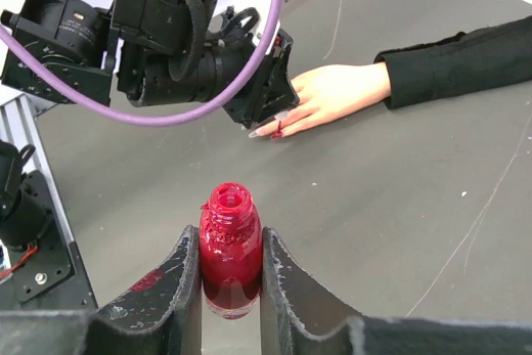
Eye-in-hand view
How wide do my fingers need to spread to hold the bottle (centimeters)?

2.0 cm.

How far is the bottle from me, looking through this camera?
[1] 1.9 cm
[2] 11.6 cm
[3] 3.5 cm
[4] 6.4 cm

[2] 11.6 cm

